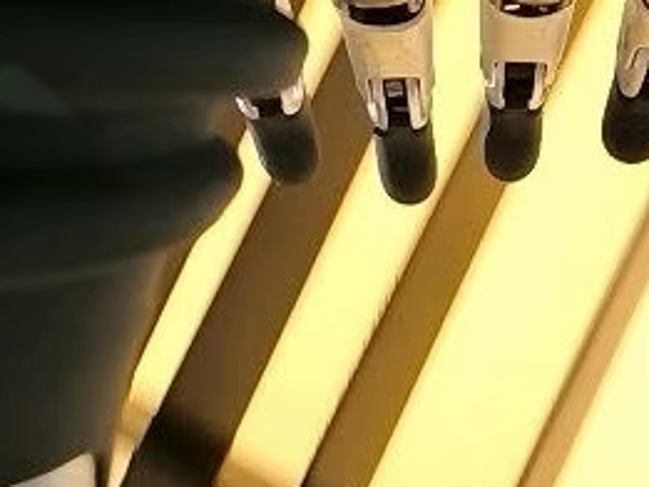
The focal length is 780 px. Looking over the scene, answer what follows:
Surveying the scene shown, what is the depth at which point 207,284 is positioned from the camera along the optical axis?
79.2cm

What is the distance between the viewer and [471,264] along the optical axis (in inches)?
27.36

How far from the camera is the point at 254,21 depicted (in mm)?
72

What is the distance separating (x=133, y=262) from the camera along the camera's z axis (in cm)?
7.2

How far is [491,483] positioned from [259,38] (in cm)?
61.6

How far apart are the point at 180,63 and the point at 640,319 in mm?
622

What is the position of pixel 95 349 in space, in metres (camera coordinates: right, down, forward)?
(-0.021, 0.010, 0.073)

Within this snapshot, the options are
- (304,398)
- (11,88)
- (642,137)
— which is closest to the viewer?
(11,88)

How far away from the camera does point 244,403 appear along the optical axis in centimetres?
74.2

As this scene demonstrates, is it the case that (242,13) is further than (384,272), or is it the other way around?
(384,272)

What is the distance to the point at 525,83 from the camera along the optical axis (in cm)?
17.8

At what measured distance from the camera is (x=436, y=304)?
27.41 inches

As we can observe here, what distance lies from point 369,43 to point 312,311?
58.5 centimetres

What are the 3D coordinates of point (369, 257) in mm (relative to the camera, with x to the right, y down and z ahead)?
(41, 13, 728)

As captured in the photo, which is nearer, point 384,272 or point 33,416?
point 33,416

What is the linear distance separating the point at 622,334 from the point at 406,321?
0.189 meters

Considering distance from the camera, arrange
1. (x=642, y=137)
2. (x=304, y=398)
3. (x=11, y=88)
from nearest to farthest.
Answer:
(x=11, y=88)
(x=642, y=137)
(x=304, y=398)

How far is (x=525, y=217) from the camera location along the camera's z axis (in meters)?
0.687

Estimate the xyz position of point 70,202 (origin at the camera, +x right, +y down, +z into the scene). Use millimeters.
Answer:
(-20, -3, 66)

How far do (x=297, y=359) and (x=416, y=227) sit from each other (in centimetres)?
16.4

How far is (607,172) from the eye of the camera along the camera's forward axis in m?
0.667
